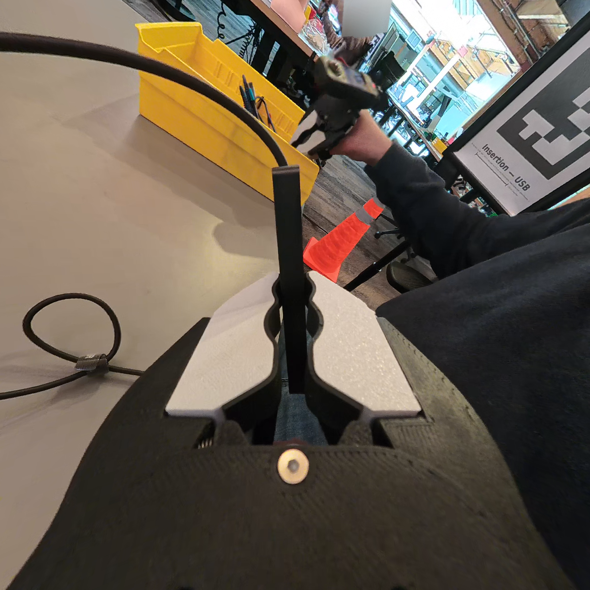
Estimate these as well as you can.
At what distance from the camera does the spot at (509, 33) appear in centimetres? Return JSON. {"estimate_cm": 463.9}
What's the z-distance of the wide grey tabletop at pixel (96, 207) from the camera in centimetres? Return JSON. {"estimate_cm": 25.9}
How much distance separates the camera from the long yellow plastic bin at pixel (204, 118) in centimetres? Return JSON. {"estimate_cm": 36.2}
